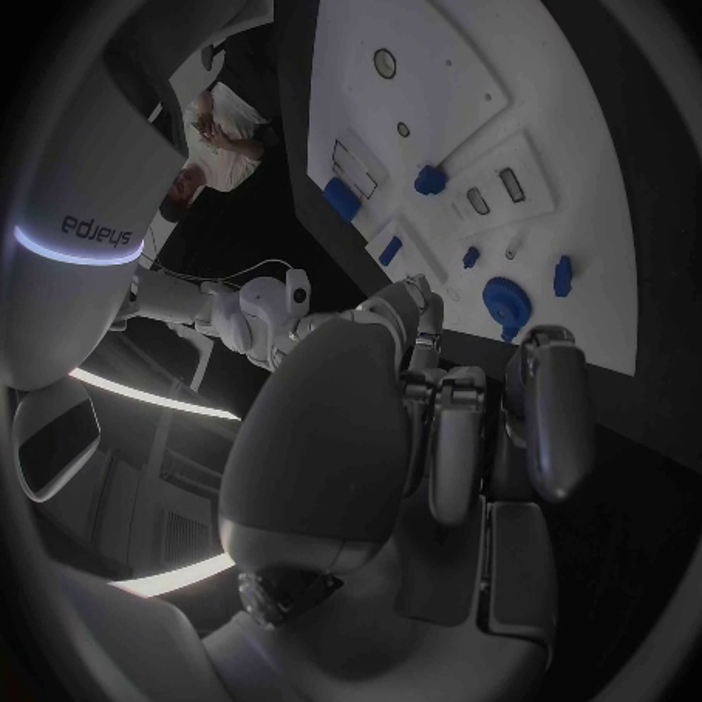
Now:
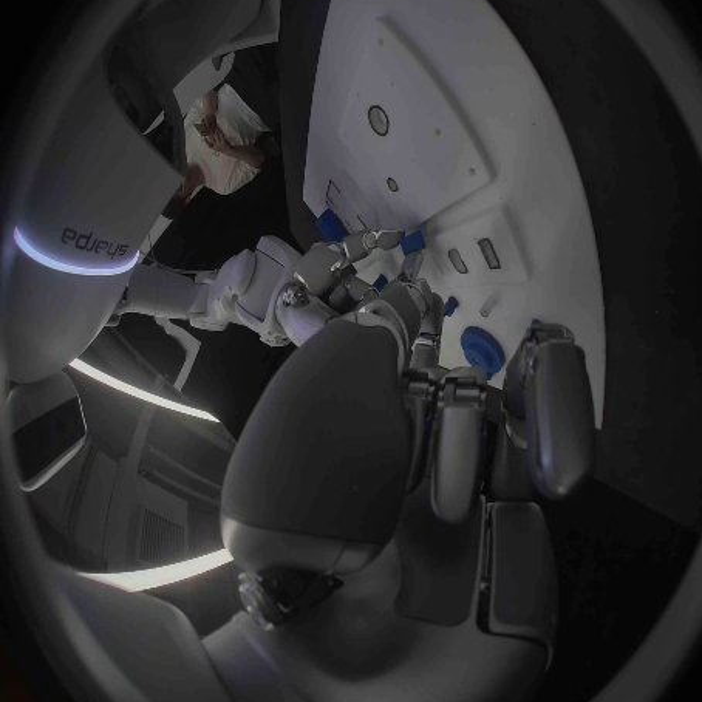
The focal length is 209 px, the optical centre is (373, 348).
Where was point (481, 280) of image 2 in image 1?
[504, 219]
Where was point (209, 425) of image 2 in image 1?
[227, 424]
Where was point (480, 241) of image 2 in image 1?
[501, 173]
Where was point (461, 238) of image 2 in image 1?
[481, 174]
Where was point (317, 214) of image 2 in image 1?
[323, 186]
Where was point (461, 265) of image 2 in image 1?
[482, 205]
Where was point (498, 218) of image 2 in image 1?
[519, 144]
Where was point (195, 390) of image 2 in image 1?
[212, 390]
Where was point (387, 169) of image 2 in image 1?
[396, 113]
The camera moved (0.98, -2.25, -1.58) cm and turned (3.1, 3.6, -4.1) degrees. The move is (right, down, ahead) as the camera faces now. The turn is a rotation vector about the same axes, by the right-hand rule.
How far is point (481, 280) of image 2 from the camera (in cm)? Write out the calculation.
Match in image 1: (504, 219)
Lens distortion: too large to triangulate
Estimated depth ≈ 16.5 cm
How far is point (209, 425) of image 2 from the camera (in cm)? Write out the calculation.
Match in image 1: (227, 424)
Lens distortion: too large to triangulate
Estimated depth ≈ 174.5 cm
